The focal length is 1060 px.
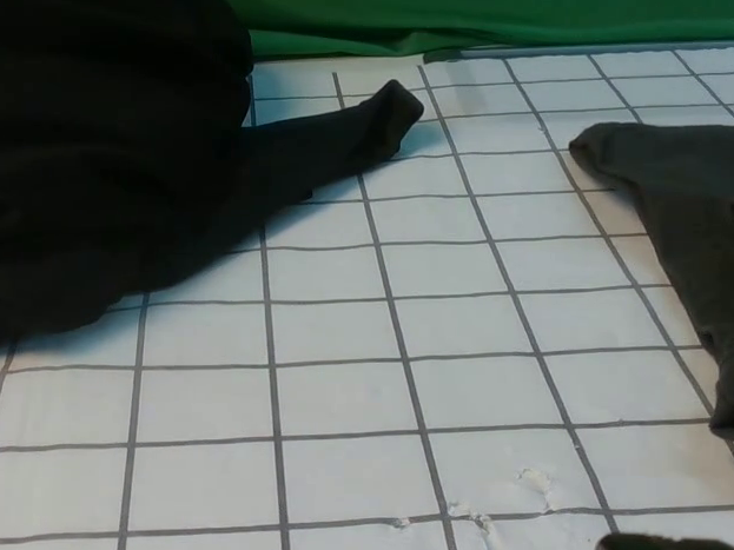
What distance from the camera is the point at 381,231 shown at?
456 millimetres

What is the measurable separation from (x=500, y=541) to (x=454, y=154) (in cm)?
25.0

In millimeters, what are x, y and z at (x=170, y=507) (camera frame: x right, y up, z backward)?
(-59, -70, -312)

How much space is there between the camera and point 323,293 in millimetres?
413

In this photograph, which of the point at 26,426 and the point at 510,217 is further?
the point at 510,217

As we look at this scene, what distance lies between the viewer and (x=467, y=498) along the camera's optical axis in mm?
320

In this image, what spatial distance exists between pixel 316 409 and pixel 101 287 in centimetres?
9.0

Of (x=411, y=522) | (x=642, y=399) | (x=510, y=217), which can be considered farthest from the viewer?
(x=510, y=217)

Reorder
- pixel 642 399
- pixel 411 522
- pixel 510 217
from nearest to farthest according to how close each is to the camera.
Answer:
pixel 411 522, pixel 642 399, pixel 510 217

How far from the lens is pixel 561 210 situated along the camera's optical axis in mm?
473

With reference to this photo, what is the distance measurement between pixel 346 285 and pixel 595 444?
12.0cm

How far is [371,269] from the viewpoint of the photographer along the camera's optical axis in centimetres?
43.0

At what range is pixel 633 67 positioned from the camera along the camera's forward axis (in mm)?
606

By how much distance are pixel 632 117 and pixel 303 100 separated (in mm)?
167

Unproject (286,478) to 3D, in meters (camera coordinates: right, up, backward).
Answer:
(-0.025, -0.063, -0.325)

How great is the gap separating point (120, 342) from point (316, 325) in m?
0.072

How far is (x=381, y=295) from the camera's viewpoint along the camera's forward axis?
1.357 feet

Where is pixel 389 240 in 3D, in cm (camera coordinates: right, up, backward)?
(0.9, 1.4, -44.9)

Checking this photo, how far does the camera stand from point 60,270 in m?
0.364

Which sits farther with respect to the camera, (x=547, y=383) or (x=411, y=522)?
(x=547, y=383)

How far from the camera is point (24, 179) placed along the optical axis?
357 mm

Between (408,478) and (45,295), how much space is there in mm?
139

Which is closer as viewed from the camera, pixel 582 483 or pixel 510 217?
pixel 582 483
